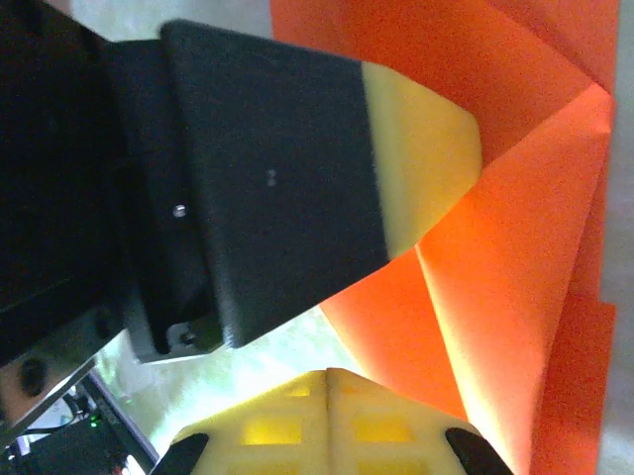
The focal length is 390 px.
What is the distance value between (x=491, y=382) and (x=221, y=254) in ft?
0.266

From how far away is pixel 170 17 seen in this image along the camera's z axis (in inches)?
6.97

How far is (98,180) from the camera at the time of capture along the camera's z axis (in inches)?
2.72

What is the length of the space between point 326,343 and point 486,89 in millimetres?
100

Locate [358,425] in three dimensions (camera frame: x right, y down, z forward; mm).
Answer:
(7, 34, 71)

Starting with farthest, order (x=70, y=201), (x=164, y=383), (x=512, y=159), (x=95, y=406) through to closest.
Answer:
(x=95, y=406), (x=164, y=383), (x=512, y=159), (x=70, y=201)

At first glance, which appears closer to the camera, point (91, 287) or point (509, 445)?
point (91, 287)

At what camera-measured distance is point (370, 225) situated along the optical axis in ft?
0.227

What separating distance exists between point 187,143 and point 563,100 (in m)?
0.076

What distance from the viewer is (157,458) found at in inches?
12.54

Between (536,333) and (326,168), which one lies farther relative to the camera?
(536,333)

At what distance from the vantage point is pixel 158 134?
0.068 m

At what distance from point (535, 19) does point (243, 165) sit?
7.0 centimetres

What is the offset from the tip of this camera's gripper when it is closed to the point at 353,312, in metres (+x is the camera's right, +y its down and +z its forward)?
(0.010, -0.011, 0.040)

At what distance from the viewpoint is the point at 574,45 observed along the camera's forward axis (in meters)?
0.077

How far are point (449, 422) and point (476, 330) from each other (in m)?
0.042

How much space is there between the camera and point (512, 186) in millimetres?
90

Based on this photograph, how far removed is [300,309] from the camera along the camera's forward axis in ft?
0.228

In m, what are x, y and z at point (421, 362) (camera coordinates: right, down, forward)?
(0.031, 0.038, 0.117)

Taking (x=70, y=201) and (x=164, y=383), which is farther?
(x=164, y=383)

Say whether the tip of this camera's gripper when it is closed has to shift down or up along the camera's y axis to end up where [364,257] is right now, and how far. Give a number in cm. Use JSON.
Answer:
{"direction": "up", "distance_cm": 3.3}

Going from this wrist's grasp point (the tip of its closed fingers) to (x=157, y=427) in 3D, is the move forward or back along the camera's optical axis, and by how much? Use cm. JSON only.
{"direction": "forward", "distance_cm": 20.9}

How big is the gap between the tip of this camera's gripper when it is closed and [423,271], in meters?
0.043

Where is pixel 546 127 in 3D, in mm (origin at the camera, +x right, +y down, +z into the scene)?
(49, -24, 83)

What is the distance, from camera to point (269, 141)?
0.209 ft

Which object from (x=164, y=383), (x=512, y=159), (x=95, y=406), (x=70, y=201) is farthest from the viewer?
(x=95, y=406)
